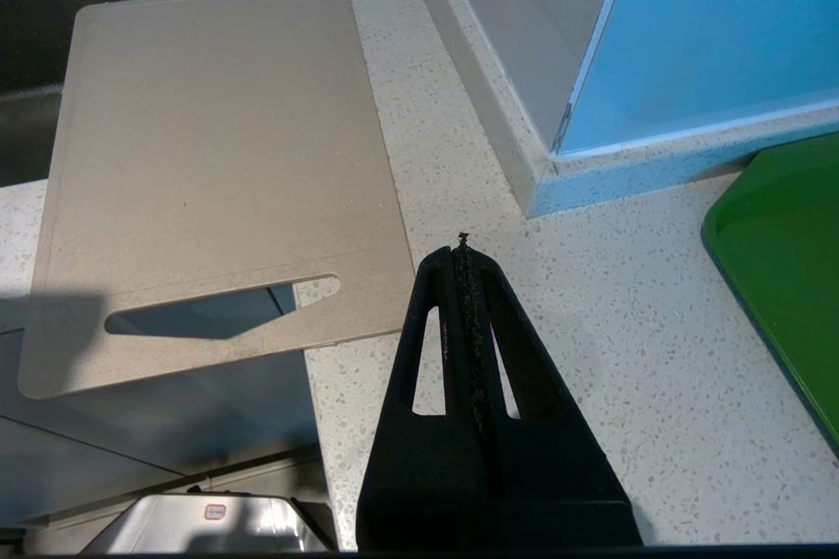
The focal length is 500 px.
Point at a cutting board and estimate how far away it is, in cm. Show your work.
Location: (220, 192)
Endpoints: (45, 206), (383, 142)
Size in pixels = sqrt((383 - 45)^2 + (206 - 142)^2) = 344 px
True size ≈ 25.2 cm
Distance from the camera = focal length * true size / size in pixels = 500 * 25.2 / 344 = 36.6 cm
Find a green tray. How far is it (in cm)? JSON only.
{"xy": [803, 227], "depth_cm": 35.4}
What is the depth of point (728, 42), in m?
0.273
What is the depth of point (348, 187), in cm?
37.0
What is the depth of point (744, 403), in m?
0.299
